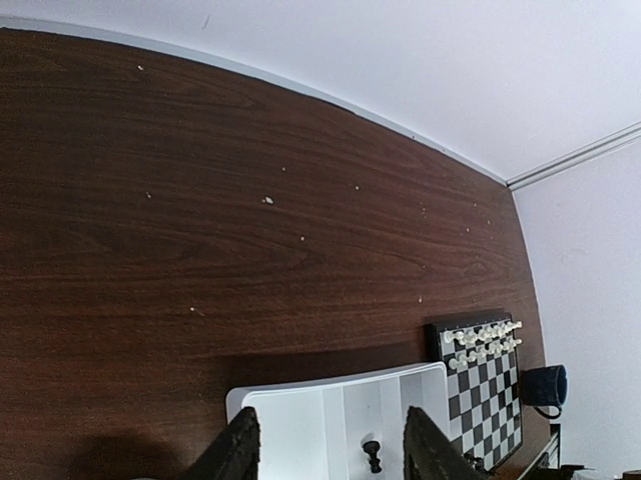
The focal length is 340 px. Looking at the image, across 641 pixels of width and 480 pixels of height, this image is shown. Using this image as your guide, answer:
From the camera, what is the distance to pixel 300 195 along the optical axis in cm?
38.4

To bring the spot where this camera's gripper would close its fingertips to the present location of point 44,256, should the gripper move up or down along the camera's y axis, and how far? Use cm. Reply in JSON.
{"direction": "up", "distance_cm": 4.7}

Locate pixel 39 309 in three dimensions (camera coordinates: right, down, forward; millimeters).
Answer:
(-226, 47, 193)

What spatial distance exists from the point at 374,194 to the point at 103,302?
0.359 m

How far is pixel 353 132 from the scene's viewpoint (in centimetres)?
47.8

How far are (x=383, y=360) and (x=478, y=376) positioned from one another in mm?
203

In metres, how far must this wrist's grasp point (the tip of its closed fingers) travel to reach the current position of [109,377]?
0.218

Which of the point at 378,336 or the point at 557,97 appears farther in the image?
the point at 557,97

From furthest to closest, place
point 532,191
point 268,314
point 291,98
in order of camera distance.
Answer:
1. point 532,191
2. point 291,98
3. point 268,314

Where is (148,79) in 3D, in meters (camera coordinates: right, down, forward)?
(-0.196, -0.185, 0.299)

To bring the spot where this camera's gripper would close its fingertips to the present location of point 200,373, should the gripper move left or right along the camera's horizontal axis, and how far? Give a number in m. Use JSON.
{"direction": "left", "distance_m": 0.111}

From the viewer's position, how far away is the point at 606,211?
66.5cm

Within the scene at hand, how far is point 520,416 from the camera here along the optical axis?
1.773 feet

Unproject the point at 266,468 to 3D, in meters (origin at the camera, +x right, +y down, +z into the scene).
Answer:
(-0.058, 0.203, 0.264)

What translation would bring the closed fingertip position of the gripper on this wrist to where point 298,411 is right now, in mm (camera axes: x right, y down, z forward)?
(-31, 105, 210)

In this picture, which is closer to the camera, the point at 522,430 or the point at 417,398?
the point at 417,398

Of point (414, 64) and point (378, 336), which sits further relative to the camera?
point (414, 64)

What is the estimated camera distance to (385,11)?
338mm

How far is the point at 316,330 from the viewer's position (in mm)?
346

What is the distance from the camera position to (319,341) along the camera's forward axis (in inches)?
13.57

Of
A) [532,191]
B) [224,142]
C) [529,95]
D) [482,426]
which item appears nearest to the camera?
[224,142]

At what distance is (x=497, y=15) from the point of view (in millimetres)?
338

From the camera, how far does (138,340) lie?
9.40 inches

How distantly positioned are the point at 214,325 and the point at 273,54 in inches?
13.55

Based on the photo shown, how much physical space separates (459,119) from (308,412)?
558 mm

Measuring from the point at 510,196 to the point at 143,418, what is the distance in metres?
0.929

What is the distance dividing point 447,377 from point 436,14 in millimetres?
487
